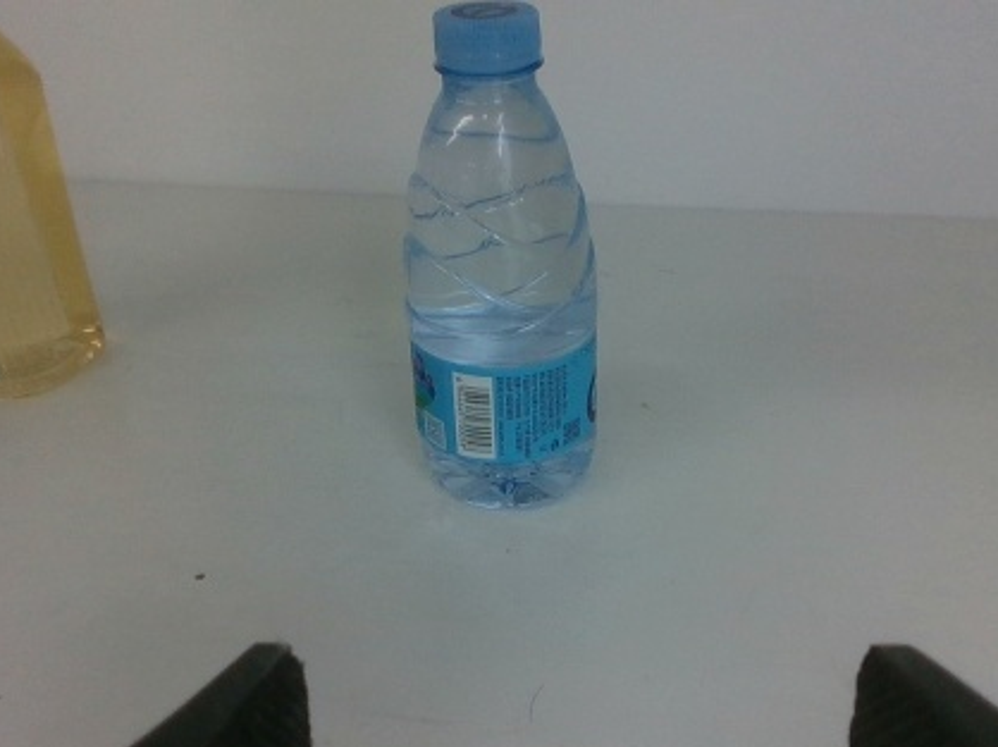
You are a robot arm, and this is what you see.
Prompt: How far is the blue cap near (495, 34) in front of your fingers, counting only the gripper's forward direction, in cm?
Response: 23.0 cm

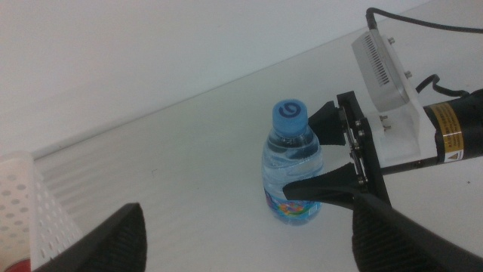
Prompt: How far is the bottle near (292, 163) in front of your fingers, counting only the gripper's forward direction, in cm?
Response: 19.1 cm

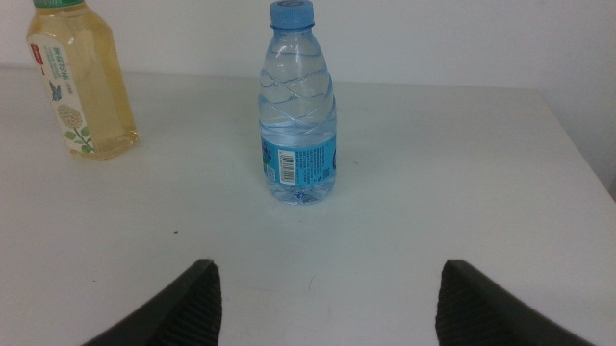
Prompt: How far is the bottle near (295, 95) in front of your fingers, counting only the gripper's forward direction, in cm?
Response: 23.0 cm

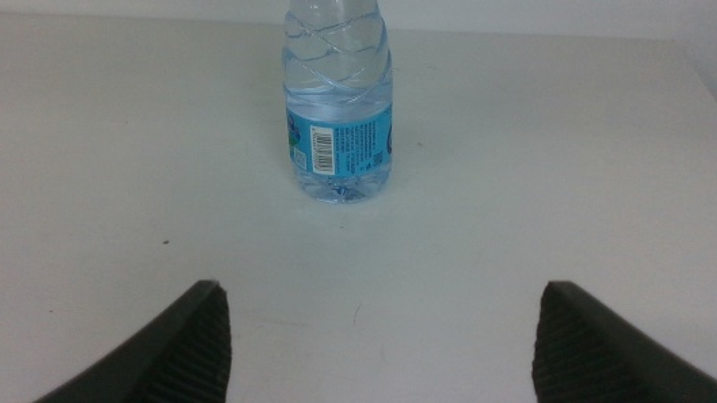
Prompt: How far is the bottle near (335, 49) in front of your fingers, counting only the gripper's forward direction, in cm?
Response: 23.1 cm

